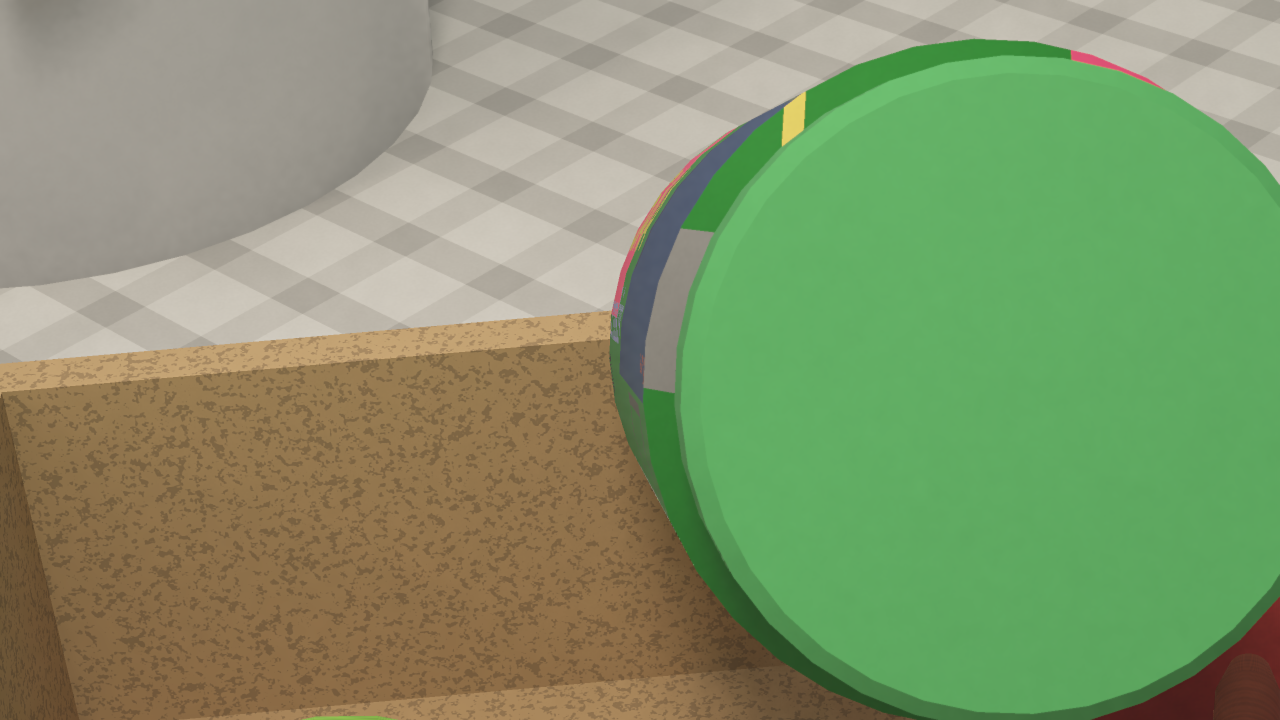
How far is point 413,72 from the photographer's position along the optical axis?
65.1cm

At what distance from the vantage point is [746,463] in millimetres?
278

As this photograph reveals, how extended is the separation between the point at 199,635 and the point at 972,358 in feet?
0.695

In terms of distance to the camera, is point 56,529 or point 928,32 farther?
point 928,32

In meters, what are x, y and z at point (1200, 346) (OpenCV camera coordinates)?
(0.060, -0.001, 0.280)

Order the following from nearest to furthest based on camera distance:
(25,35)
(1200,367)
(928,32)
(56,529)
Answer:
(1200,367)
(56,529)
(25,35)
(928,32)

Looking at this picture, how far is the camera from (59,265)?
0.596m

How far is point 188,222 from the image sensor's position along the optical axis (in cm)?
60.2

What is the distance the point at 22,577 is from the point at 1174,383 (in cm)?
21.8

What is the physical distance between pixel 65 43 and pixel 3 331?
0.067 metres

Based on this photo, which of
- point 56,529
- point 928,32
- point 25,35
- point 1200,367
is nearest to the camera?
point 1200,367

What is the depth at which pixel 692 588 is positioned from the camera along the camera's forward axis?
1.487 ft

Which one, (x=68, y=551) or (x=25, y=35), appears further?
(x=25, y=35)

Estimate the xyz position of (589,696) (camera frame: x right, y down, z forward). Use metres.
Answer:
(-0.009, 0.060, 0.460)

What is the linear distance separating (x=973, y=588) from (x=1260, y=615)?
32 mm

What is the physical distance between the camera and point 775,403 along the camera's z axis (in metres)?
0.278

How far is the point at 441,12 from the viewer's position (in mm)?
707

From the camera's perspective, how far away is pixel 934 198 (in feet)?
0.911

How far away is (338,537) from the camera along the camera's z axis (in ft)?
1.451

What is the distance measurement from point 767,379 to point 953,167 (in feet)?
0.099

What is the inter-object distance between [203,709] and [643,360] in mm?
189

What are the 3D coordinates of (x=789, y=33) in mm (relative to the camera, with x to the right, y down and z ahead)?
(39, -86, 683)
